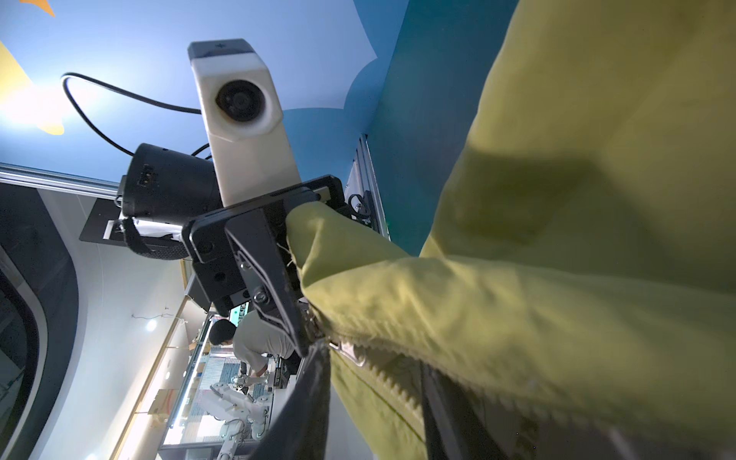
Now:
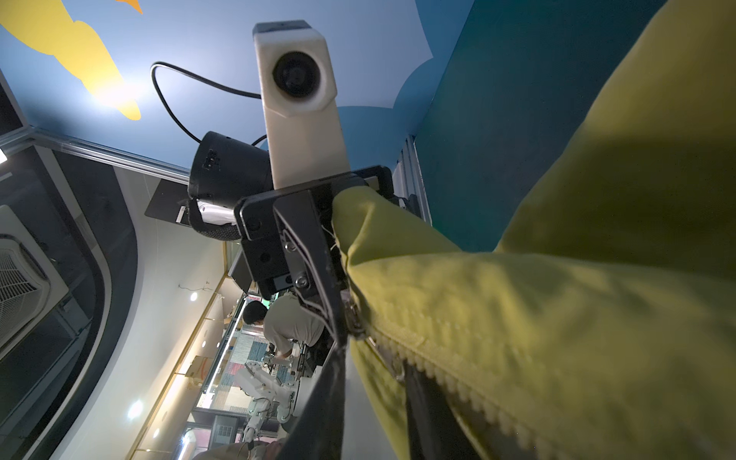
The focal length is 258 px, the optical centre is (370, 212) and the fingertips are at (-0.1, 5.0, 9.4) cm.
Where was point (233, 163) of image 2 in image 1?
[172, 177]
